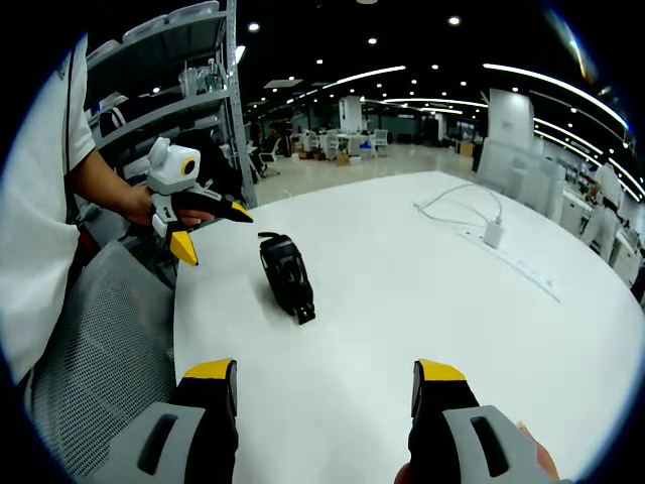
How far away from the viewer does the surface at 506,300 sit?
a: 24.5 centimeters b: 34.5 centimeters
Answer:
a
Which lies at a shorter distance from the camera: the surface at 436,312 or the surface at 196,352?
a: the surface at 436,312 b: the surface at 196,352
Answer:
b
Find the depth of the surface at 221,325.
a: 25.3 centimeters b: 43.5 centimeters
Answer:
a
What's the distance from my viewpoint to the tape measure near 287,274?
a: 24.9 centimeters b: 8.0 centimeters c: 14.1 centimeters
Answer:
a
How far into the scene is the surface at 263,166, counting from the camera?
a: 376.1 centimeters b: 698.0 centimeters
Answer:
a
